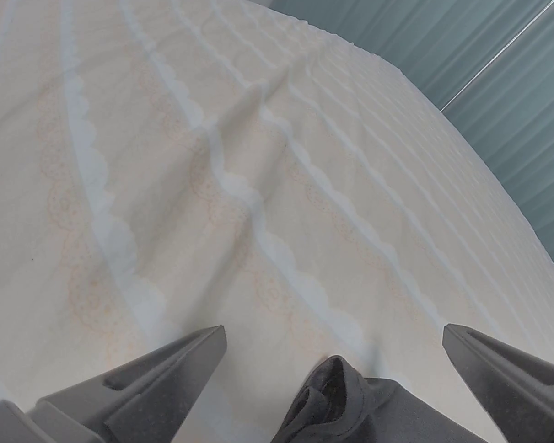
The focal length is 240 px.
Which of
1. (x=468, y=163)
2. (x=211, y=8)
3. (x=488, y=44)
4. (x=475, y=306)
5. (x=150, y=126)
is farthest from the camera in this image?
(x=488, y=44)

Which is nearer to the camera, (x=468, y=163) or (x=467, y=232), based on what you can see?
(x=467, y=232)

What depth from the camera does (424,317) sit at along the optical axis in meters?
0.155

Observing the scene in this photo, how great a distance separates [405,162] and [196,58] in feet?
0.942

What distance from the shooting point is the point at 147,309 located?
9.5cm

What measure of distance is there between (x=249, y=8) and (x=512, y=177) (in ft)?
5.073

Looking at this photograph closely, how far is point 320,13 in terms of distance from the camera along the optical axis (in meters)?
1.371

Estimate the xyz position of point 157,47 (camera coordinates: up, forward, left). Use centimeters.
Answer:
(16.7, 19.7, 12.7)

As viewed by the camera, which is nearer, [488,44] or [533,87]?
[533,87]

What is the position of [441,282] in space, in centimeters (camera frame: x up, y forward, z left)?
(-6.1, 18.8, -15.4)

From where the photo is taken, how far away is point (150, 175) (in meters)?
0.125

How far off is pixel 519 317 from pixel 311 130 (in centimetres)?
40.7

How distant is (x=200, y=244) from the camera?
119mm

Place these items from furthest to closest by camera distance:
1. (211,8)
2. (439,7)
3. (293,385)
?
(439,7) > (211,8) > (293,385)

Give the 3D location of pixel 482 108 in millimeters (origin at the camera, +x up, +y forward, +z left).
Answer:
(655, 932, -1131)

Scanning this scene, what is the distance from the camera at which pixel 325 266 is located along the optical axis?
14.7 cm

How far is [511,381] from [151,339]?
0.407 feet

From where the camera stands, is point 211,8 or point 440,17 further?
point 440,17

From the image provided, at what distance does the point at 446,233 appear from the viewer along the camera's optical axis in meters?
0.242

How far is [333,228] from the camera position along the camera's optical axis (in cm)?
16.7

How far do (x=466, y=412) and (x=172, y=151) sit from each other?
28.4 centimetres

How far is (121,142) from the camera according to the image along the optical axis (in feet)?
0.428

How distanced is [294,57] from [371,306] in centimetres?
35.8
